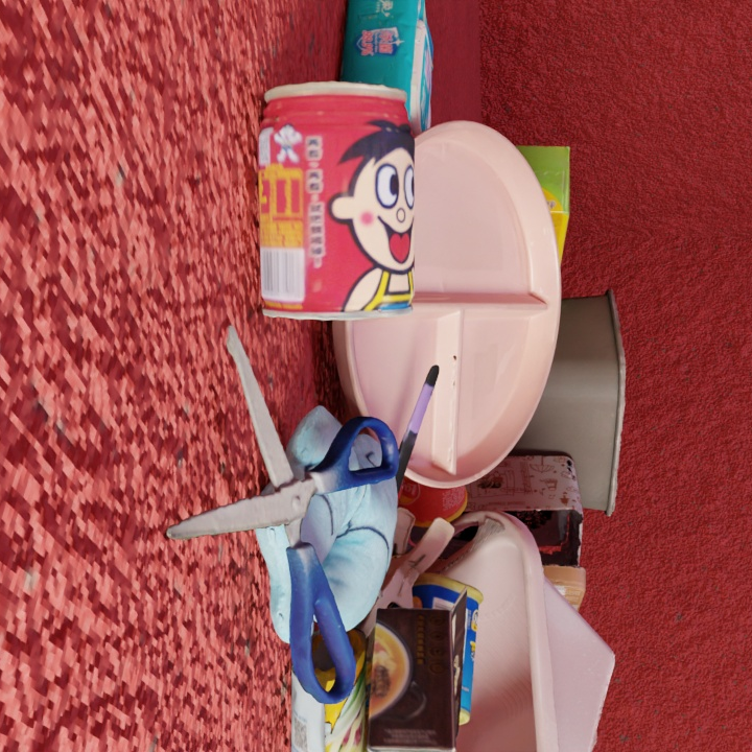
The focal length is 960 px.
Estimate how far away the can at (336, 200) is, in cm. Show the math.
Opposite edges: (336, 81), (336, 319)
Real span parallel to the image plane ≈ 10.1 cm
Span in pixels = 319 − 81 = 238 px
Distance from the camera = focal length × real span / span in pixels = 960 × 10.1 / 238 = 40.7 cm
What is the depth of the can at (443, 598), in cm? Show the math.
Opposite edges: (473, 586), (458, 723)
Real span parallel to the image plane ≈ 9.2 cm
Span in pixels = √((473 − 458)² + (723 − 586)²) = 138 px
Distance from the camera = focal length × real span / span in pixels = 960 × 9.2 / 138 = 64.0 cm
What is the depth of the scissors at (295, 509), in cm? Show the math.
Opposite edges: (228, 326), (337, 702)
Real span parallel to the image plane ≈ 15.7 cm
Span in pixels = √((337 − 228)² + (702 − 326)²) = 391 px
Distance from the camera = focal length × real span / span in pixels = 960 × 15.7 / 391 = 38.5 cm
